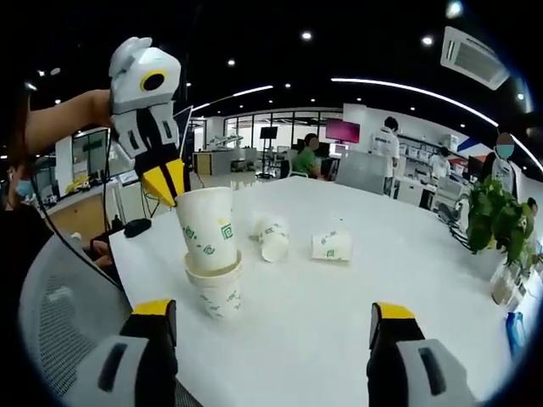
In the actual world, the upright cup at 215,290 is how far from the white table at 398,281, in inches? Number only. 13.9
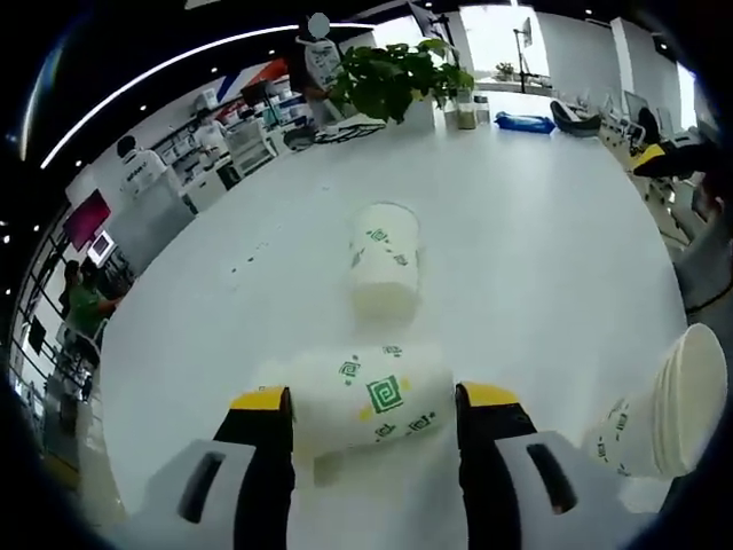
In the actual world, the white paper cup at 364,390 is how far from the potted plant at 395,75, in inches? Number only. 23.7
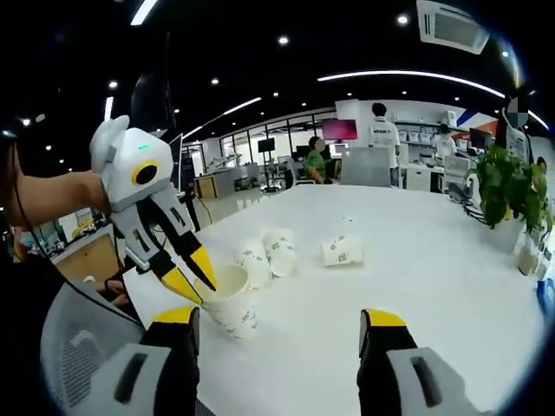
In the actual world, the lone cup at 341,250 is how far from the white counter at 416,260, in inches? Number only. 7.5
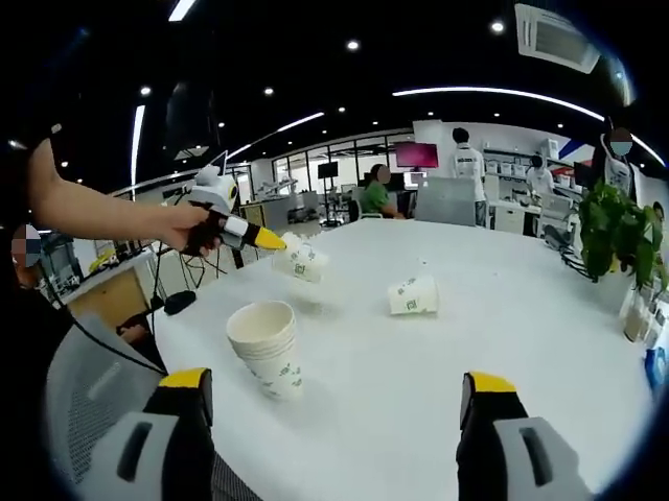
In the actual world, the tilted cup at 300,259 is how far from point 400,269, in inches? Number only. 12.1
